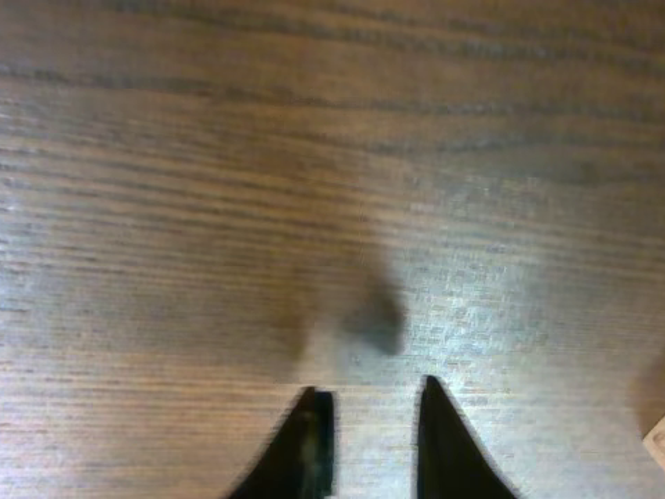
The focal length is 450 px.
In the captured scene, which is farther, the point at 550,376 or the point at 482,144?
the point at 550,376

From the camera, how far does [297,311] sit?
0.093 metres

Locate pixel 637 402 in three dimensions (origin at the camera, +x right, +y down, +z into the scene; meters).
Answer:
(0.089, 0.045, 0.125)

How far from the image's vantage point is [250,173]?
3.06 inches

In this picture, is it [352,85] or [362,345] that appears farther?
[362,345]

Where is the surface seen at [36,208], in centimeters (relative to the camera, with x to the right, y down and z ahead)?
(-4.9, -0.7, 7.7)

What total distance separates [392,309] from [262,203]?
36mm

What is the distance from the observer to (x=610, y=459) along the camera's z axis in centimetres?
13.8

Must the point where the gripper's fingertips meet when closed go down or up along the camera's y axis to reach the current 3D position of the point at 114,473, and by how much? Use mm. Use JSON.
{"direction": "down", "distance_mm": 21}

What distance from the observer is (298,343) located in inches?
3.85

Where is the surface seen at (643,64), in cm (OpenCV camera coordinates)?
(5.4, -3.2, 7.5)

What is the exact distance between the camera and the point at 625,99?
0.078 metres

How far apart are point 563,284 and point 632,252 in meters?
0.017

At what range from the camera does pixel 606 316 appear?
0.105m

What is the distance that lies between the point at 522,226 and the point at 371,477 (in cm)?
8.3

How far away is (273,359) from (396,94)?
6.1 centimetres

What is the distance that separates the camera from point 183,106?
7.1 cm

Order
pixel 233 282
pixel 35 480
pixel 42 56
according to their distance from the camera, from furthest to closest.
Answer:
pixel 35 480 → pixel 233 282 → pixel 42 56

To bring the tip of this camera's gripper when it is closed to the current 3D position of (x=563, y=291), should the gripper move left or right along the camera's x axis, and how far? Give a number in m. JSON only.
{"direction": "right", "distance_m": 0.048}

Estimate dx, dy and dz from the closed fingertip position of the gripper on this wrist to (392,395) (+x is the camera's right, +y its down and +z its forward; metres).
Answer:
(0.010, 0.002, 0.015)

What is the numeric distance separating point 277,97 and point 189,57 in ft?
0.046

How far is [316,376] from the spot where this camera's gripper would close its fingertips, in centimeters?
1.3

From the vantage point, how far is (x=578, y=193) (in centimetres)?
8.7

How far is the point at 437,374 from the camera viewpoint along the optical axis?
10.8 centimetres

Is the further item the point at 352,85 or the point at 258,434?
the point at 258,434

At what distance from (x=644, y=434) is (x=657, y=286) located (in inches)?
2.43

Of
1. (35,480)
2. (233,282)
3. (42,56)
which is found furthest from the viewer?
(35,480)
